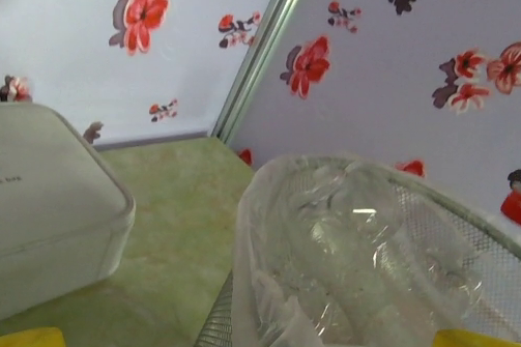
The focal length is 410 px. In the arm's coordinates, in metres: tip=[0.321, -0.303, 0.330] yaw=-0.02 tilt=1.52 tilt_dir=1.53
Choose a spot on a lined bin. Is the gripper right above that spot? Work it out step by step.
Lined bin: pixel (253, 259)
Spot straight below the gripper: below the picture
Error right in the picture ≈ 0.012 m
Error up in the picture ≈ 0.052 m
Picture right, in the arm's axes = (cos(yaw), sin(yaw)) = (cos(-0.02), sin(-0.02)) = (1.000, -0.020)
Picture up, in the arm's axes = (-sin(yaw), cos(yaw)) = (0.020, 1.000)
Move = error right × picture right + error up × picture up = 0.012 × (1.000, -0.020) + 0.052 × (0.020, 1.000) = (0.013, 0.052) m
New position = tip + move = (0.321, -0.303) + (0.013, 0.052) = (0.334, -0.251) m
Length of the move = √(0.013² + 0.052²) = 0.054 m
Lined up (within 0.02 m)? 0.054 ≥ 0.02, so no
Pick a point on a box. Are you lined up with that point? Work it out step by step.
Box: pixel (4, 197)
Spot straight below the gripper: below the picture
Error right in the picture ≈ -0.158 m
Error up in the picture ≈ 0.251 m
Picture right, in the arm's axes = (cos(yaw), sin(yaw)) = (cos(-0.02), sin(-0.02)) = (1.000, -0.020)
Picture up, in the arm's axes = (-sin(yaw), cos(yaw)) = (0.020, 1.000)
Move = error right × picture right + error up × picture up = -0.158 × (1.000, -0.020) + 0.251 × (0.020, 1.000) = (-0.153, 0.254) m
New position = tip + move = (0.321, -0.303) + (-0.153, 0.254) = (0.168, -0.049) m
Length of the move = √((-0.153)² + 0.254²) = 0.297 m
Lined up (within 0.02 m)? 0.297 ≥ 0.02, so no
